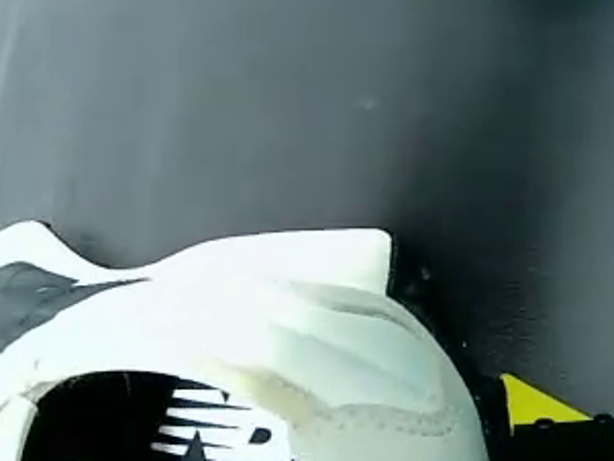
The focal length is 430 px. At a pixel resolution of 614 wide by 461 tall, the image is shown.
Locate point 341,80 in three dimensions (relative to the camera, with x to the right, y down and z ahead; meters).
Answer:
(0.010, -0.054, 0.151)

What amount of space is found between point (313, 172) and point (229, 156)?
0.036 m

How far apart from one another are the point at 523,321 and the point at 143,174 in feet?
0.546

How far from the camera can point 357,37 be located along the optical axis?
148mm

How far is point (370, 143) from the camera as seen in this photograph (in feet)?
0.489

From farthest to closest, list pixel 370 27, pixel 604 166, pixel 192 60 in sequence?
pixel 192 60, pixel 370 27, pixel 604 166

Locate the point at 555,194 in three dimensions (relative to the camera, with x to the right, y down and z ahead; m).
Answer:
(0.085, -0.013, 0.130)

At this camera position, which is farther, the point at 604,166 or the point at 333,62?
the point at 333,62

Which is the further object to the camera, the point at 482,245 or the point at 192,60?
the point at 192,60

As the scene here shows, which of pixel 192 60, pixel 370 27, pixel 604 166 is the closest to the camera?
pixel 604 166

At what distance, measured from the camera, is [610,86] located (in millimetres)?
120

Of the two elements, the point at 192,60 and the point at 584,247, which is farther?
the point at 192,60

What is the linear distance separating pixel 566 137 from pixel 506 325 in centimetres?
7.2

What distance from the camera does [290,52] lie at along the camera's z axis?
0.157 meters

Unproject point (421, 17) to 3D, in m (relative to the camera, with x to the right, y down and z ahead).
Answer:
(0.037, -0.079, 0.140)

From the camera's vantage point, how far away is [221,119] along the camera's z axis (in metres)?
0.167

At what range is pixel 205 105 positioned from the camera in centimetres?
16.9

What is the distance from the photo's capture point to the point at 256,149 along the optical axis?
163mm

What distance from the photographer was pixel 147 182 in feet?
0.592

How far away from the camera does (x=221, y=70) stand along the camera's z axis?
6.55 inches

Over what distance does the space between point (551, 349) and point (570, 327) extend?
1.1 centimetres

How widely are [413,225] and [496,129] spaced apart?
45 millimetres

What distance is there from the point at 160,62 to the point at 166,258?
0.273ft
